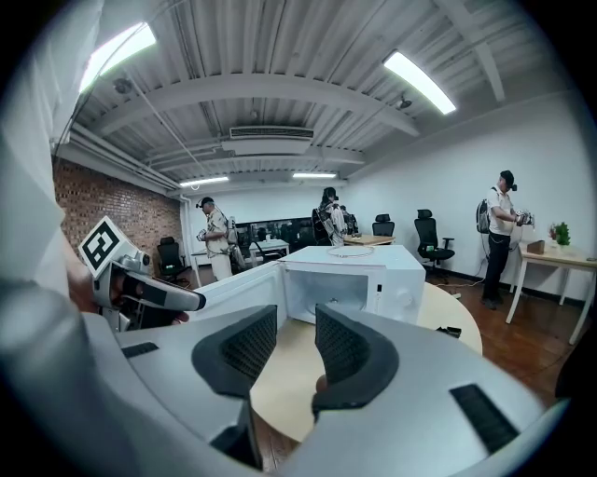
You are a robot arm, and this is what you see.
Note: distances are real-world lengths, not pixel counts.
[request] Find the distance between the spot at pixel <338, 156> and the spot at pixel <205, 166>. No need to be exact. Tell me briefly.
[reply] The distance is about 3.5 metres.
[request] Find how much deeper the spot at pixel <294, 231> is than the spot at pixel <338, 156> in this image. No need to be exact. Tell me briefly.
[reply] Close to 0.9 metres.
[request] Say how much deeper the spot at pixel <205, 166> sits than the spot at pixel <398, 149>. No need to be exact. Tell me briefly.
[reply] About 0.8 metres.
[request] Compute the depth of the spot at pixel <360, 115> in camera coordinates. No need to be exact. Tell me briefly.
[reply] Depth: 1.9 metres.
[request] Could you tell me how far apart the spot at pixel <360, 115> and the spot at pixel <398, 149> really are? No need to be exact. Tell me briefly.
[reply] Around 1.2 metres, point to point.
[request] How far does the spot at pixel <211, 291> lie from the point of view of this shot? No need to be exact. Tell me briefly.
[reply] Depth: 0.3 metres.
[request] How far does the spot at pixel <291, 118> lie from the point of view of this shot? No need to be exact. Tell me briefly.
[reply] 2.1 metres, roughly.
